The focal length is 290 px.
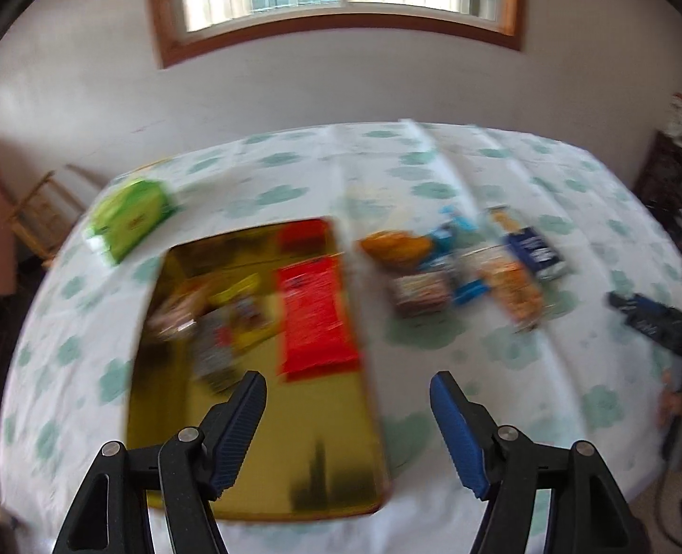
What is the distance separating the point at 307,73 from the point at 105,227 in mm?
1012

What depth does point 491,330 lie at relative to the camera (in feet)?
0.766

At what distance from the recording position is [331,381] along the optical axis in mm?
215

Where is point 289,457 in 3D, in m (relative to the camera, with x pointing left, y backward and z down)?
(0.038, -0.176, 0.128)

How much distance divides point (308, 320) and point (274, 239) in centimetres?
9.2

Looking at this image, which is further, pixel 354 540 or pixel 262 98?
pixel 262 98

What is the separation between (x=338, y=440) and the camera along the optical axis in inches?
7.25

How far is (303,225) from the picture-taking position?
0.876ft

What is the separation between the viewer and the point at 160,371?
0.693ft

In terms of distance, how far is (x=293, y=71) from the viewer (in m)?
0.947

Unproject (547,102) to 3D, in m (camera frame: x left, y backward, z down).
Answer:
(-1.033, -0.997, -0.926)

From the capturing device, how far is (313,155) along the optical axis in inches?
18.02

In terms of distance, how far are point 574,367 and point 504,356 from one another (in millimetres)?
82

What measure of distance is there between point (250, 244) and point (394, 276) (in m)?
0.144

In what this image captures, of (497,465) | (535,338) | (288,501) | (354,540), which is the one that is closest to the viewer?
(497,465)

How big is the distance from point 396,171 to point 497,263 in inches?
8.70

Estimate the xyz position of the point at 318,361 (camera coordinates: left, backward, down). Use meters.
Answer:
(0.017, -0.214, 0.064)

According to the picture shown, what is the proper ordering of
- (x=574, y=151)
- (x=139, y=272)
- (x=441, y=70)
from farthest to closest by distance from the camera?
(x=441, y=70) > (x=574, y=151) > (x=139, y=272)

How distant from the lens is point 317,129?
544mm

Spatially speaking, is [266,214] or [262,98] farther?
[262,98]

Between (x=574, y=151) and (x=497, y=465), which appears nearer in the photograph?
(x=497, y=465)

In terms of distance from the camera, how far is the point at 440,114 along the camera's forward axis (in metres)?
1.115

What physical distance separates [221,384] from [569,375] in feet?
1.001
